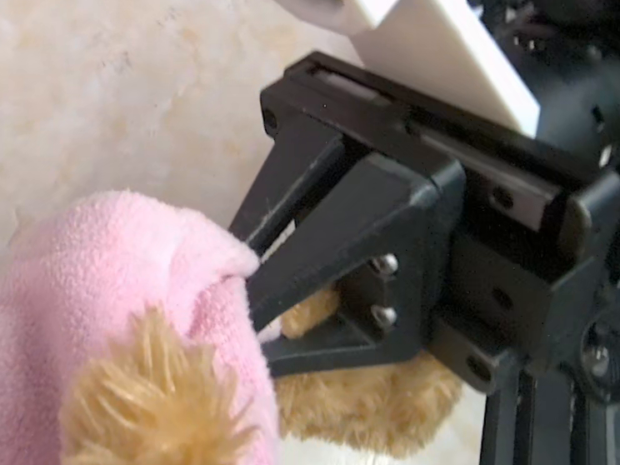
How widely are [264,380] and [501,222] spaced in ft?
0.255

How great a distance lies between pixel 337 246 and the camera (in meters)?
0.155

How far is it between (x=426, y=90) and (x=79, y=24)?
13.40 inches

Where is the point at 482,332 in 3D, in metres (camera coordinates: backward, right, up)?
(-0.182, 0.044, -0.026)

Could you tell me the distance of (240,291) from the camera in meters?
0.141

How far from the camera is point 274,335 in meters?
0.174

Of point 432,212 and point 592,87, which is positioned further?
point 592,87

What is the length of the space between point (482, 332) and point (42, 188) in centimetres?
26.3

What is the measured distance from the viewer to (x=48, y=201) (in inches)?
12.75

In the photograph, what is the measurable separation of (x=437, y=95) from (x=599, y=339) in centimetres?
27.8

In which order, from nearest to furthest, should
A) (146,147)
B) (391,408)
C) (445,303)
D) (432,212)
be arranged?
(432,212) → (445,303) → (391,408) → (146,147)

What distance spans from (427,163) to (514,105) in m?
0.023

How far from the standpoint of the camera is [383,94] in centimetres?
18.0

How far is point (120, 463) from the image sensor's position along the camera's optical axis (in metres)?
0.078

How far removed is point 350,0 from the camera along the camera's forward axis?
0.380 feet

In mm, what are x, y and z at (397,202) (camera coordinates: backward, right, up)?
(-153, 19, 7)

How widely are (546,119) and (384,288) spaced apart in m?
0.065

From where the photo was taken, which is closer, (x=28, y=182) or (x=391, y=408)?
(x=391, y=408)

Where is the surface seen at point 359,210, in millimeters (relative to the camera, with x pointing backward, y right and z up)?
(-156, 11, 6)

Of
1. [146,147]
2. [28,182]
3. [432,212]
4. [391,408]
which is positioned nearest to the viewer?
[432,212]

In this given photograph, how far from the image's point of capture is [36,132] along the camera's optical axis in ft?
1.137

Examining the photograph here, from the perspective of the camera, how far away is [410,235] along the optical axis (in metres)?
0.159
